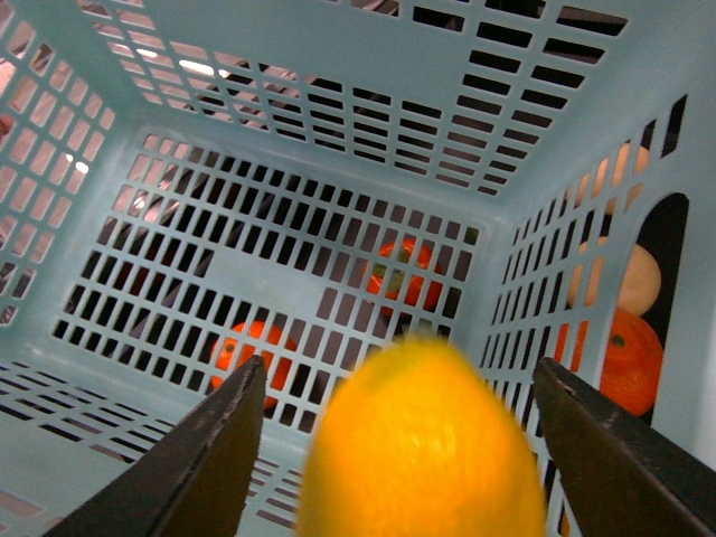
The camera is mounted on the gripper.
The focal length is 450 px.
<question>farther from camera: the spot at pixel (188, 20) or the spot at pixel (332, 309)?</question>
<answer>the spot at pixel (332, 309)</answer>
<question>Estimate the distance from the camera to the pale green basket at pixel (280, 168). No need to be exact. Write numbers in words.</question>
<answer>thirty-six centimetres</answer>
<question>What's the 3D distance the pale green basket at pixel (280, 168) to the lemon at pixel (420, 442)? No need to be exact. Write numbers in words.</question>
<answer>thirty centimetres</answer>
<question>From this vantage point, how far off is the lemon at pixel (420, 442)? No need to be exact. Write numbers in words.</question>
<answer>ten centimetres</answer>
<question>Between the spot at pixel (457, 449) and the spot at pixel (151, 141), which is nearer the lens?</question>
<answer>the spot at pixel (457, 449)</answer>
<question>Need depth of the spot at pixel (289, 167) from the camera. No need to be exact. Write numbers in words.</question>
<answer>thirty-six centimetres</answer>
<question>Need depth of the spot at pixel (580, 222) from the camera. No need to be exact. Write numbers in words.</question>
<answer>twenty-three centimetres</answer>
<question>How long would a straight line from the spot at pixel (332, 309) to the spot at pixel (457, 449) be? No need to be exact. Write numbers in words.</question>
<answer>twenty-four centimetres</answer>
